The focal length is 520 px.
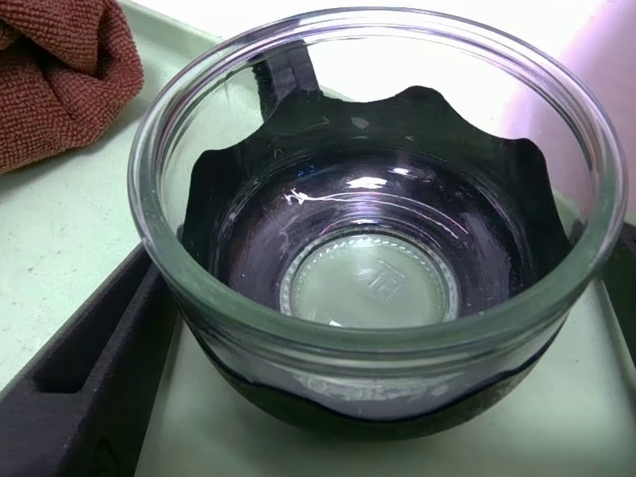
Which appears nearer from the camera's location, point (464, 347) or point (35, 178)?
point (464, 347)

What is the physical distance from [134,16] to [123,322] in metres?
0.15

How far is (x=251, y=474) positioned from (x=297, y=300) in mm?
35

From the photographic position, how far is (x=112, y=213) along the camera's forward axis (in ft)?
0.47

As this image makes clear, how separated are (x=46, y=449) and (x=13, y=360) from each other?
2.43 inches

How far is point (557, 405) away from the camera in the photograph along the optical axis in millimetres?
104

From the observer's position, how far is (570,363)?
0.358 ft

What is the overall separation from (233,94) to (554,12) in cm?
16.9

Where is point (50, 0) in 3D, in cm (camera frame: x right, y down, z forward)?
(-6.3, -5.7, 12.9)

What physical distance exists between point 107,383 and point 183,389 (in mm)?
37

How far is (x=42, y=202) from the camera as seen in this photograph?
14.8 cm

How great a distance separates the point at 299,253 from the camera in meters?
0.11

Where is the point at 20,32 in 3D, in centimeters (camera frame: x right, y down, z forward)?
(-7.0, -4.9, 12.9)

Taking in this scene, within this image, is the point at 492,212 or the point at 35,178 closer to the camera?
the point at 492,212

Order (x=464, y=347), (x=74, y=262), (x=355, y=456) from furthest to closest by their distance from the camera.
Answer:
(x=74, y=262)
(x=355, y=456)
(x=464, y=347)

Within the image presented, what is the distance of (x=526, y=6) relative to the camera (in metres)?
0.22

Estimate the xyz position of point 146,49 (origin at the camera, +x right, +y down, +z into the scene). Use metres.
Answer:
(-0.061, -0.067, 0.192)

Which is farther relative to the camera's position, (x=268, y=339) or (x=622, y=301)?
(x=622, y=301)

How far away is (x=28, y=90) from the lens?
0.14 meters

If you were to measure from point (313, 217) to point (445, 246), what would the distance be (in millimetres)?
30

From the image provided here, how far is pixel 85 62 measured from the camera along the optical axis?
141 mm

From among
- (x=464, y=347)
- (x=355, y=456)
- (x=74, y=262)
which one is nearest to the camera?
(x=464, y=347)

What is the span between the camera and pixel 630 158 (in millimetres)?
154
